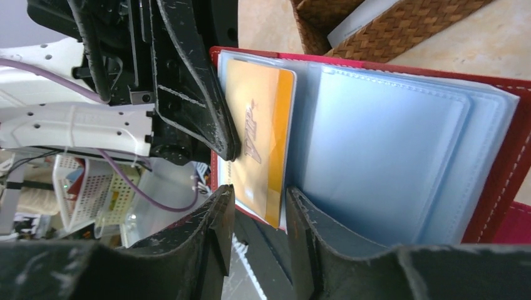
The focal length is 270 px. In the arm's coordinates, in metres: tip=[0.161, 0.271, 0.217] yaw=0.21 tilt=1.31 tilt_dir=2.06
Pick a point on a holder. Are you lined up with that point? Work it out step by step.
Holder: pixel (501, 187)
Where the gripper would land if lowered straight down: (260, 189)
Error right in the image ≈ 0.100 m
Error up in the image ≈ -0.010 m
Image right, in the arm's axes = (cos(yaw), sin(yaw)) = (cos(0.21), sin(0.21)) = (0.978, 0.208)
Image up, in the arm's axes = (-sin(yaw), cos(yaw)) = (-0.208, 0.978)
Move = error right × image right + error up × image up = 0.100 × (0.978, 0.208) + (-0.010) × (-0.208, 0.978) = (0.100, 0.011) m
New position = tip + move = (0.161, 0.271) + (0.100, 0.011) = (0.261, 0.282) m
Distance to move = √(0.100² + 0.011²) = 0.101 m
Lined up (within 0.02 m)? 0.101 ≥ 0.02, so no
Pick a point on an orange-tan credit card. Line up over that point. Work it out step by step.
Orange-tan credit card: pixel (260, 134)
Where the gripper would land if lowered straight down: (260, 189)
Error right in the image ≈ 0.012 m
Error up in the image ≈ 0.026 m
Image right, in the arm's axes = (cos(yaw), sin(yaw)) = (cos(0.21), sin(0.21)) = (0.978, 0.208)
Image up, in the arm's axes = (-sin(yaw), cos(yaw)) = (-0.208, 0.978)
Move = error right × image right + error up × image up = 0.012 × (0.978, 0.208) + 0.026 × (-0.208, 0.978) = (0.006, 0.028) m
New position = tip + move = (0.161, 0.271) + (0.006, 0.028) = (0.167, 0.299) m
Distance to move = √(0.006² + 0.028²) = 0.029 m
Lined up before the move (within 0.02 m)? 0.029 ≥ 0.02, so no
